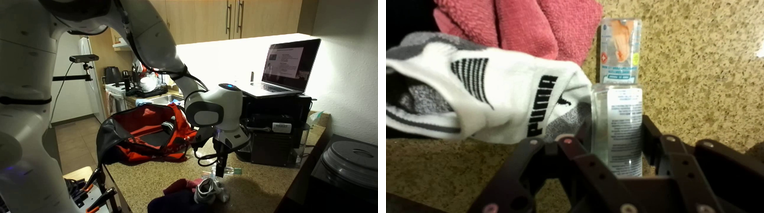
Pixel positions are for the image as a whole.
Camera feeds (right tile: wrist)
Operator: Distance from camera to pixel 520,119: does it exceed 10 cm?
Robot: yep
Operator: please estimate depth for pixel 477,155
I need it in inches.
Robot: 9.2 in
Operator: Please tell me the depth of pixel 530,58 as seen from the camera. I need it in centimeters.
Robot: 14.8 cm
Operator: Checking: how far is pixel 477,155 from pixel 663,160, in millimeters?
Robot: 191 mm
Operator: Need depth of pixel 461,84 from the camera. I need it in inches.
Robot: 4.9 in
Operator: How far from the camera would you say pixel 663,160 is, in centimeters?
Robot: 12.2 cm
